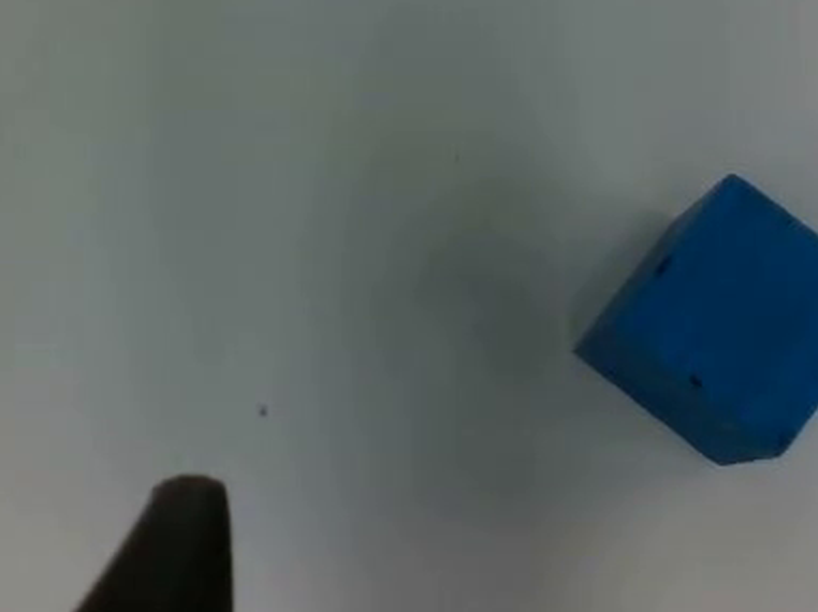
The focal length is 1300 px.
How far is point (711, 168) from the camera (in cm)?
37.1
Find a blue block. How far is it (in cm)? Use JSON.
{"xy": [739, 318], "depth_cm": 30.8}
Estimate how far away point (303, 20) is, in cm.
38.4
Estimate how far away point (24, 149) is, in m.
0.38
